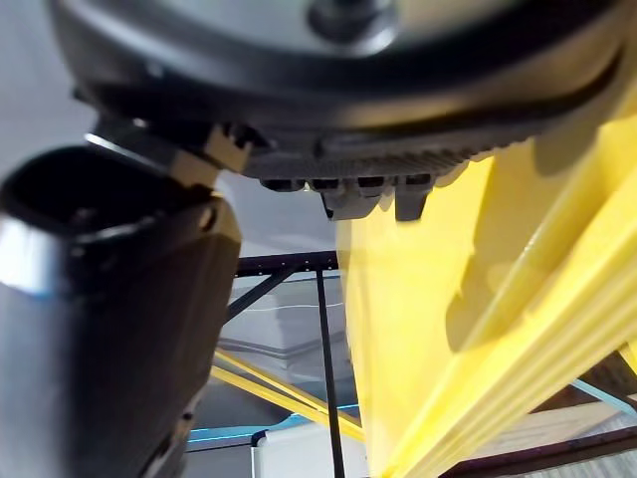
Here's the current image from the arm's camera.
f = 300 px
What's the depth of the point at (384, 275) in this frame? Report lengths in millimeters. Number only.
272
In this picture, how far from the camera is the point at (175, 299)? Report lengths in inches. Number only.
2.0
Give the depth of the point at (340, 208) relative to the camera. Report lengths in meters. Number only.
0.122
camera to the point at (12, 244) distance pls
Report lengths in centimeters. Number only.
3.5
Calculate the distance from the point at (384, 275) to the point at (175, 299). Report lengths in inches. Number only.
9.3
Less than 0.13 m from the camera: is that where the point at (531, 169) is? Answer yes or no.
yes
